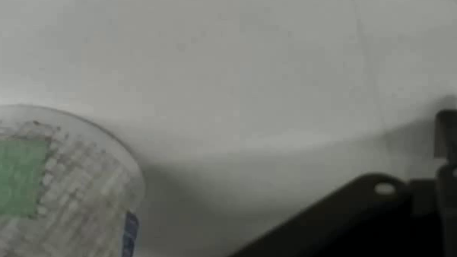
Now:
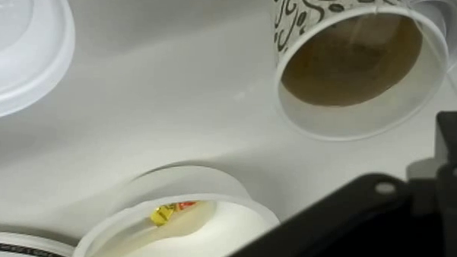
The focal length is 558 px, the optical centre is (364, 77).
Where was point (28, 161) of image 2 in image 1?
out of view
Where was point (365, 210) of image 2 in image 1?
on the gripper
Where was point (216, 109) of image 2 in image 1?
out of view
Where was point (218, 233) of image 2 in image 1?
out of view
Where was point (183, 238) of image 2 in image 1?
out of view
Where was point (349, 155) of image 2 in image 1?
out of view
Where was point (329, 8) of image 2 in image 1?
out of view
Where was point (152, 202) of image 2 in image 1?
out of view
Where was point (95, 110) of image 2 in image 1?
out of view
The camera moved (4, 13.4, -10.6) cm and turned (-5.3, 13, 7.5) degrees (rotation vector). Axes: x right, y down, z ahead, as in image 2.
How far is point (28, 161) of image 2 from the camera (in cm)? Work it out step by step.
Match in image 1: out of view, so can't triangulate
Estimated depth ≈ 39.8 cm
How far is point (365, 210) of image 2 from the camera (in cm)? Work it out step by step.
Match in image 1: it moves with the camera, so can't triangulate
Estimated depth ≈ 11.2 cm
